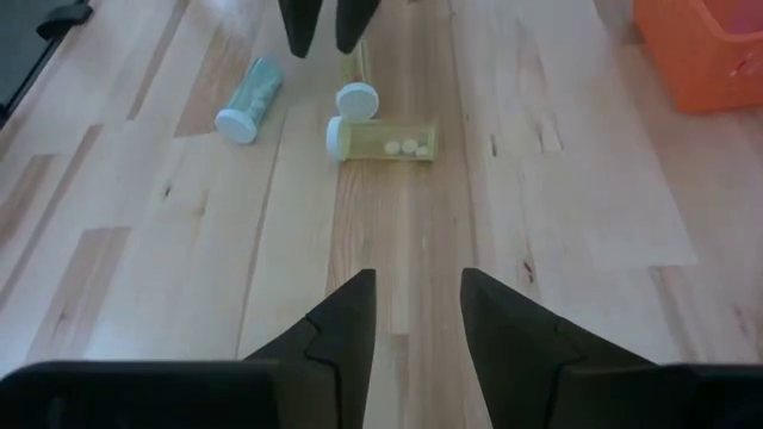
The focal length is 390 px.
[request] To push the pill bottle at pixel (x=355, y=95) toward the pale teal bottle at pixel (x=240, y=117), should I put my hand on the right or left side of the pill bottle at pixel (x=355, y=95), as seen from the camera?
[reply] right
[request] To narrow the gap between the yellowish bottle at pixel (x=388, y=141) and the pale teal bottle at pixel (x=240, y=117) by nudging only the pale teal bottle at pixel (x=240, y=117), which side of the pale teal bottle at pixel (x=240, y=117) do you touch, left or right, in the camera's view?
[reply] left
